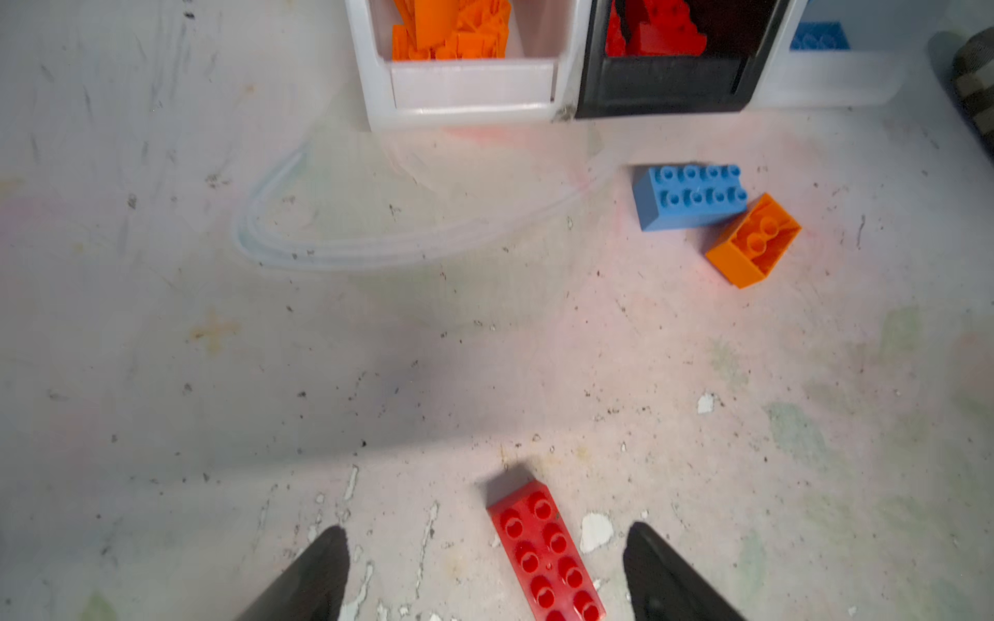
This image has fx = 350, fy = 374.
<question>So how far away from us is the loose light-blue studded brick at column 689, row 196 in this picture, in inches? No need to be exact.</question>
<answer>Looks like 8 in.</answer>
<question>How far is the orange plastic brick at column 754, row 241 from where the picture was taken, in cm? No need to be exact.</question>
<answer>The camera is 22 cm from the orange plastic brick at column 754, row 241.</answer>
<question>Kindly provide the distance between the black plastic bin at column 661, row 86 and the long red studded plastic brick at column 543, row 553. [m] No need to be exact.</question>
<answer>My estimate is 0.26 m.</answer>
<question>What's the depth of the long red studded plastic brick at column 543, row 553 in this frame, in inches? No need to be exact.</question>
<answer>Close to 7 in.</answer>
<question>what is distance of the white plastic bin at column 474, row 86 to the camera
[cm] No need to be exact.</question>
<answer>19 cm from the camera.</answer>
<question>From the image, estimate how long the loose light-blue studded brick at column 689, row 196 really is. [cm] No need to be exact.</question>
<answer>Around 7 cm, longest side.</answer>
